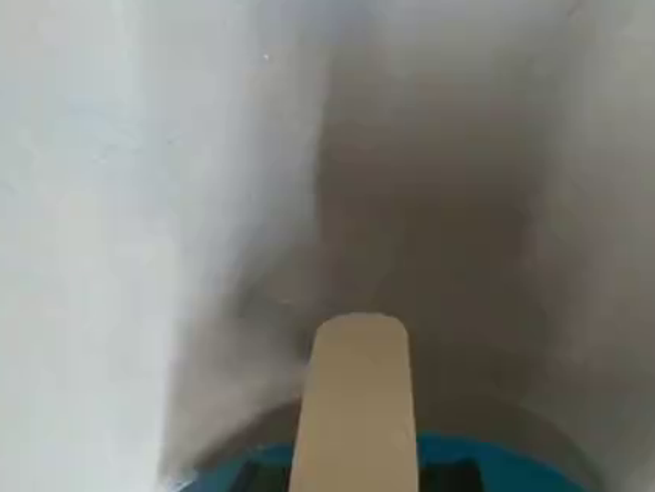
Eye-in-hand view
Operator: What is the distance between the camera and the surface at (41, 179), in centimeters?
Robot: Estimated at 20.5cm.
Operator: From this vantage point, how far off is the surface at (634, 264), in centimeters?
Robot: I'd estimate 20.7cm.
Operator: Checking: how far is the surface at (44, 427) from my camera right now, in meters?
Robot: Looks like 0.260m.
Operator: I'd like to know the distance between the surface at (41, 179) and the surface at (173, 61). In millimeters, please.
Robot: I get 60mm.
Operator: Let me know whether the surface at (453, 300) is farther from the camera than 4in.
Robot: Yes.
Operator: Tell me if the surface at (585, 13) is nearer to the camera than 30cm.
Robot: Yes.
